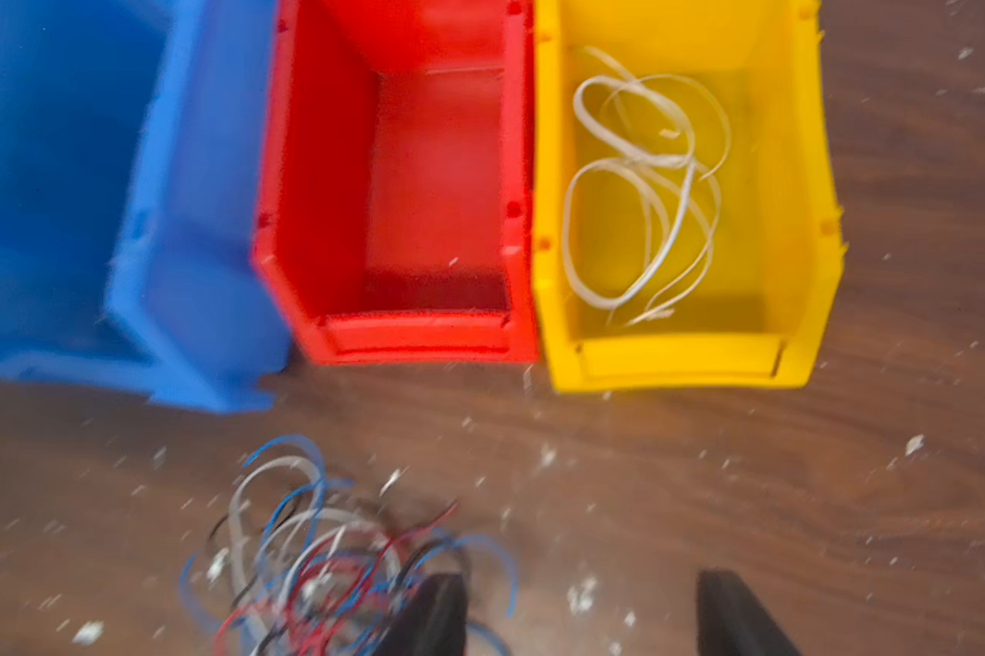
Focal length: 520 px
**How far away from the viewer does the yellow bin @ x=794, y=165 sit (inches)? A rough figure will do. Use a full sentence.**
The distance from the camera to the yellow bin @ x=794, y=165 is 9 inches.

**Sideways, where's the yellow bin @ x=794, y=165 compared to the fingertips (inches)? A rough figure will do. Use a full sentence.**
The left/right displacement of the yellow bin @ x=794, y=165 relative to the tool tip is 4 inches to the right.

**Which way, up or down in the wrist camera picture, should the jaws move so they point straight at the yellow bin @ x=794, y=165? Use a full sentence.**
To point right at the yellow bin @ x=794, y=165, the image-frame shift for the gripper is up.

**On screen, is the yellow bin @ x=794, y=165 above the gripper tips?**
Yes.

